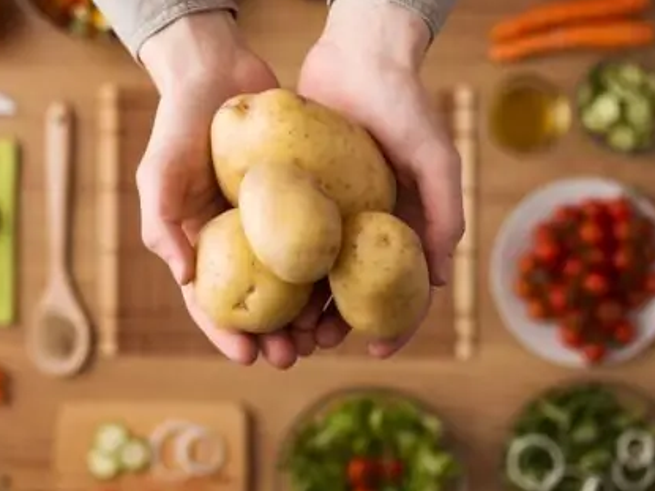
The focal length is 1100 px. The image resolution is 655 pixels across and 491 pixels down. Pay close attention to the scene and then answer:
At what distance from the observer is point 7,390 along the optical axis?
5.05 ft

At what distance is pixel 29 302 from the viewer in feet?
5.02

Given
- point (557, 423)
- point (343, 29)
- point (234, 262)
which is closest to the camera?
point (234, 262)

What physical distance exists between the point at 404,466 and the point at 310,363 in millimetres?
187

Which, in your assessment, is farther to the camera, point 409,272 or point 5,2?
point 5,2

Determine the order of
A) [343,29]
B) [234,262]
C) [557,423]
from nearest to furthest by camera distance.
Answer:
[234,262] < [343,29] < [557,423]

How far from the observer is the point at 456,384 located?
1.49m

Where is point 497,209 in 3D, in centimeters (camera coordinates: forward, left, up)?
(147, -23, 5)

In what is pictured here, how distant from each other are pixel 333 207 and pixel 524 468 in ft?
2.82

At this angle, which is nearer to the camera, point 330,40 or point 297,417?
point 330,40

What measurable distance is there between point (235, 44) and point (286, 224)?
0.25 m

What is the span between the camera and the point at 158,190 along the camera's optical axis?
0.73 meters

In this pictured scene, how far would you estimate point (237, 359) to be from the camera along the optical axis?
77cm

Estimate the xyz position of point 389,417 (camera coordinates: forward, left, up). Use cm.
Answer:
(145, -8, -23)

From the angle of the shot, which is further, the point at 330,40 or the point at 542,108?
the point at 542,108

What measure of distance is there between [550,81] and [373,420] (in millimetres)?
510

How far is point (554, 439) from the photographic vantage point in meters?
1.46

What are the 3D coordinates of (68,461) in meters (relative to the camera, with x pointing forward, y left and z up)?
(1.52, 0.36, -0.30)

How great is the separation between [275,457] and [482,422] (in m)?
0.29

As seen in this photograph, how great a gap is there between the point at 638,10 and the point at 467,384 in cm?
55

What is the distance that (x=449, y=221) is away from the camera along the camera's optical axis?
2.61 ft

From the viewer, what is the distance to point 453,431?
4.89 ft

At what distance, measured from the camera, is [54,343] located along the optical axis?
152 cm
